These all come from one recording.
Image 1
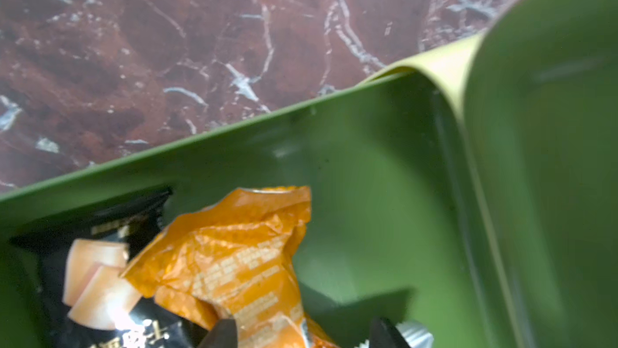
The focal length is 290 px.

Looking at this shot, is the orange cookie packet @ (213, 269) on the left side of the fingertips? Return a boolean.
true
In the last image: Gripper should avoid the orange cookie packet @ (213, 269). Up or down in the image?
down
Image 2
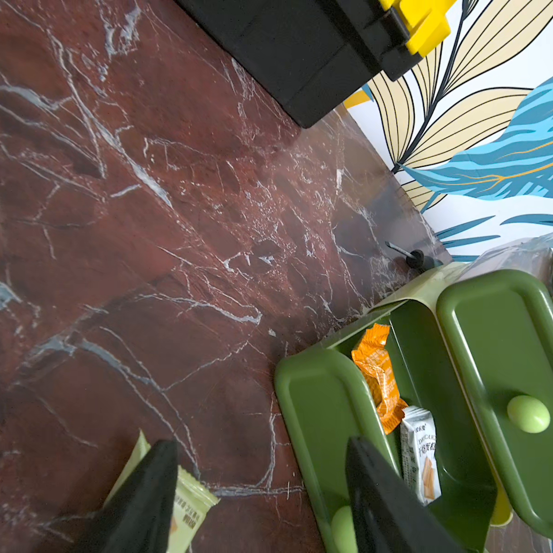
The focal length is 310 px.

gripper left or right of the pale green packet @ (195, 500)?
right
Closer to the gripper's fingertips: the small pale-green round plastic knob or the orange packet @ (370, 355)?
the orange packet
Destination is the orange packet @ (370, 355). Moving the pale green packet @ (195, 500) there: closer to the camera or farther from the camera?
farther
